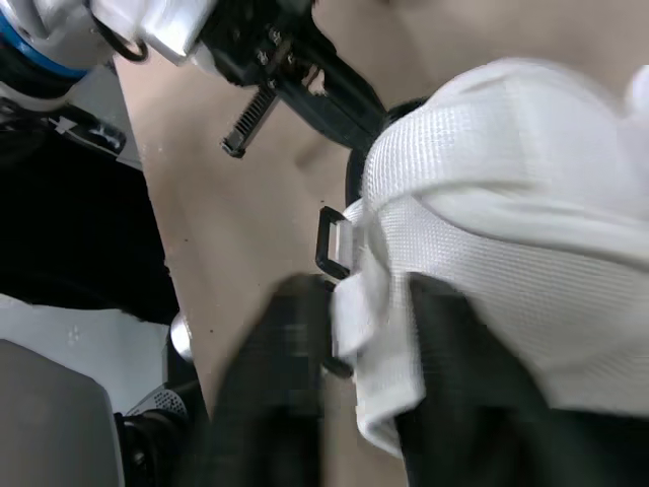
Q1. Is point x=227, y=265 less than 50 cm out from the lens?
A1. Yes

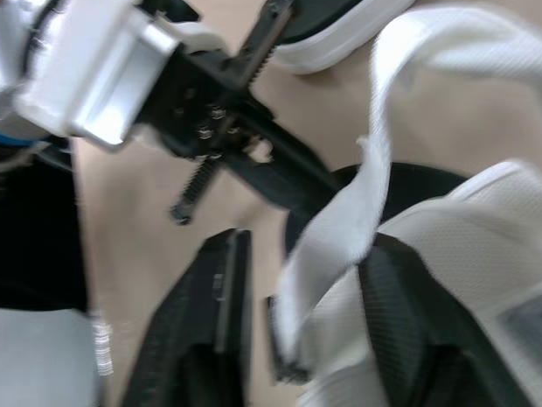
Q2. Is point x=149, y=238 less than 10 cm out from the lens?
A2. No

